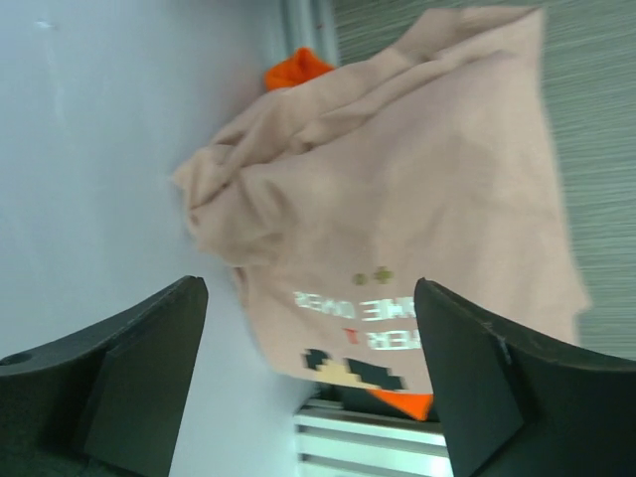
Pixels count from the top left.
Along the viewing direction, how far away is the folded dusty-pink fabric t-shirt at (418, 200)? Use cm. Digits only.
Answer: 20.8
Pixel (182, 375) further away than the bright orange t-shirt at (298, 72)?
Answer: No
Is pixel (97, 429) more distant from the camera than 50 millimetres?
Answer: Yes
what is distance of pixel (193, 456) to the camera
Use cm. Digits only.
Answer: 24.8
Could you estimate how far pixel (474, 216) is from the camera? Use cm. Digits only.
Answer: 20.5
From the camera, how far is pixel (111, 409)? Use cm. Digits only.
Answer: 8.1
